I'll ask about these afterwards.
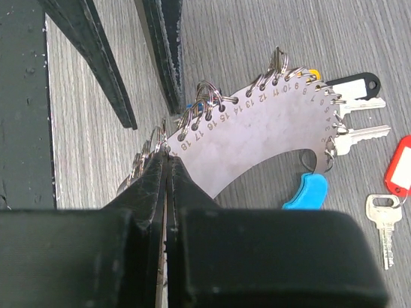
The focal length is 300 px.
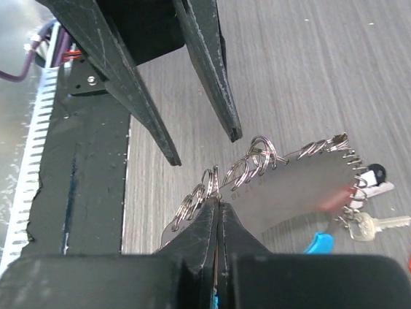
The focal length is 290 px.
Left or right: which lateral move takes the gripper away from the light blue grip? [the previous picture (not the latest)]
Left.
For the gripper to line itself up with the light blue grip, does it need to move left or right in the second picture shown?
Right.
